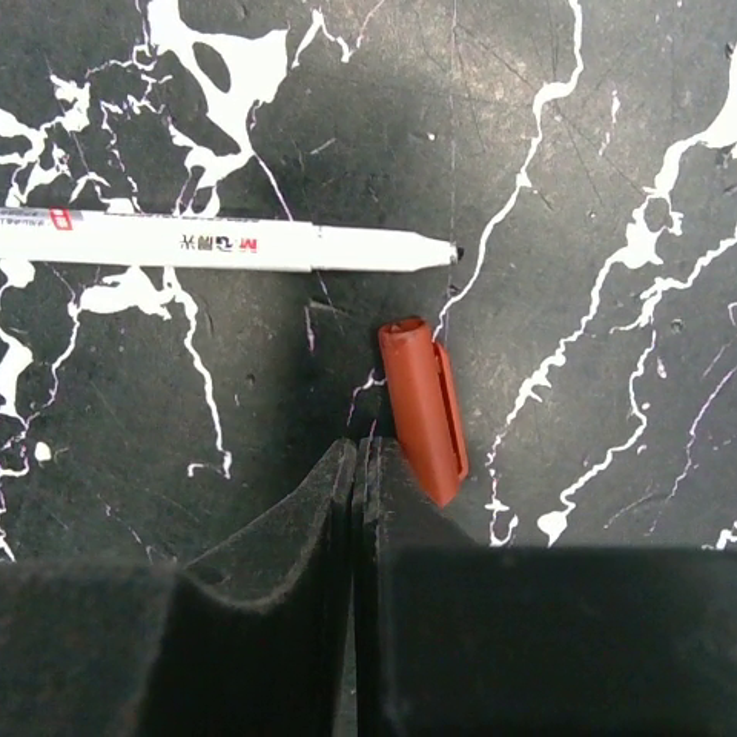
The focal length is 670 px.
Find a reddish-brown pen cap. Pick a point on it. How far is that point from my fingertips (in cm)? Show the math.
Where the fingertips would meet: at (358, 452), depth ≈ 14.9 cm
Reddish-brown pen cap: at (415, 356), depth ≈ 13.9 cm
Forward = object depth − fingertip depth = 13.9 − 14.9 = -1.0 cm
Right of the fingertips ≈ 1.2 cm
Down from the fingertips ≈ -2.1 cm
Distance = √(forward² + right² + down²) = √((-1.0)² + 1.2² + (-2.1)²) = 2.6 cm
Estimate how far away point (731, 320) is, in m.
0.147
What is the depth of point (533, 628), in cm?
3.2
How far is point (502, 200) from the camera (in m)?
0.137
